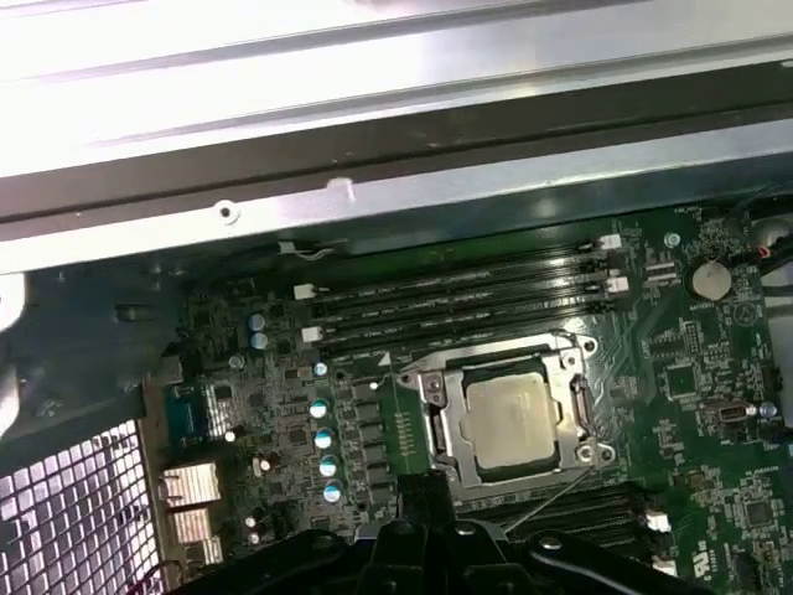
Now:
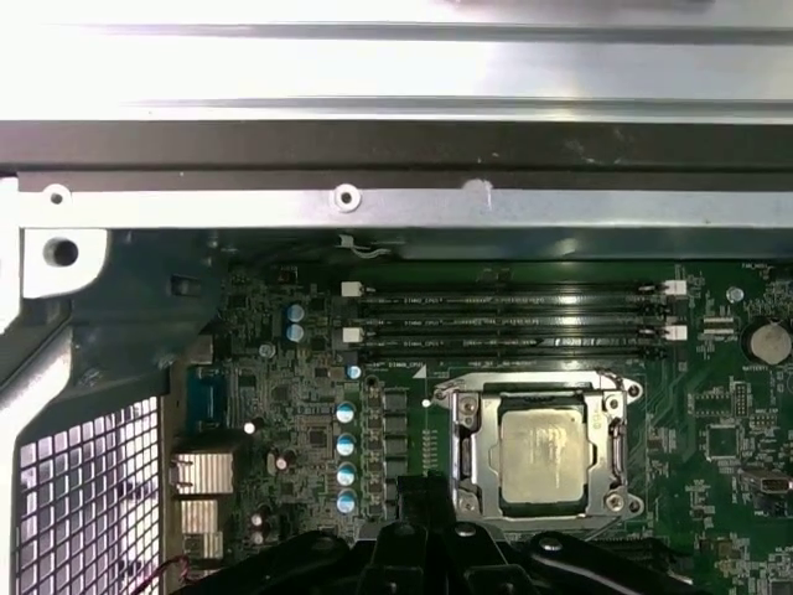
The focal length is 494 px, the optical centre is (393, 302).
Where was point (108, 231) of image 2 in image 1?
moved
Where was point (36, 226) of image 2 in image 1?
out of view
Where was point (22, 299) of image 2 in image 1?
out of view
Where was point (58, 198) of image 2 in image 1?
out of view
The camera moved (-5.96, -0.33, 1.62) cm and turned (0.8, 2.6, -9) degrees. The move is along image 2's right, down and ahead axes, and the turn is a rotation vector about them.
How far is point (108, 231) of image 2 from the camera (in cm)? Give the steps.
Match in image 1: it moved, so can't triangulate
Depth by eye ~ 8.6 cm
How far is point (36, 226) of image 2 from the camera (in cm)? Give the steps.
Match in image 1: out of view, so can't triangulate
Depth by eye ~ 8.4 cm
